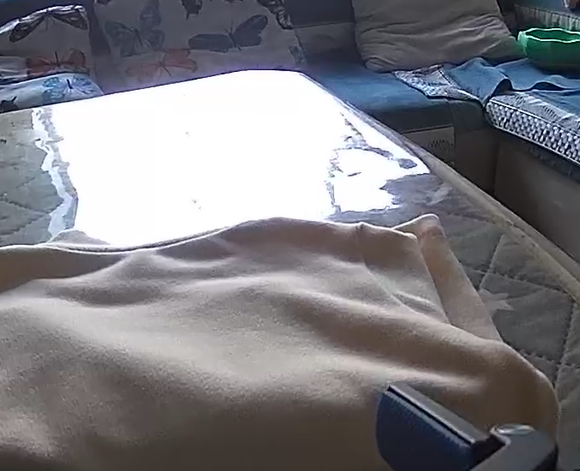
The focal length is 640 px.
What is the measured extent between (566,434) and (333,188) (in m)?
0.234

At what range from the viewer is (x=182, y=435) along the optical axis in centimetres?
18.8

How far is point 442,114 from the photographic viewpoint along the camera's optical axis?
5.586 feet

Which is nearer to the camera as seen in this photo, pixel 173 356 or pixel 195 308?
pixel 173 356

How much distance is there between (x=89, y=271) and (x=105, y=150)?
22.6 cm

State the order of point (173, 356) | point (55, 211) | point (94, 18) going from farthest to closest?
1. point (94, 18)
2. point (55, 211)
3. point (173, 356)

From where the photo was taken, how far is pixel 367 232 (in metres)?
0.302

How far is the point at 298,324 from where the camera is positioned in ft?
0.797

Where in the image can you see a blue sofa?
(342, 46)

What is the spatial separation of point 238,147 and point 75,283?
23.2 centimetres

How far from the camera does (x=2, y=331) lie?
0.230 meters

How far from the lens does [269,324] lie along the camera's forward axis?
24.4 centimetres

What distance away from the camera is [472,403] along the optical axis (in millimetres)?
192

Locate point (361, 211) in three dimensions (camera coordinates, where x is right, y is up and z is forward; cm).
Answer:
(4.3, 1.4, 37.9)

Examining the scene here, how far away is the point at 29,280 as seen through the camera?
282mm

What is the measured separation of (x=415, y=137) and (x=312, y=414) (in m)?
1.585

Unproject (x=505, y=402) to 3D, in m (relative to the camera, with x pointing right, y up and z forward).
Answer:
(0.071, -0.053, 0.193)

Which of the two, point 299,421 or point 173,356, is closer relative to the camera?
point 299,421
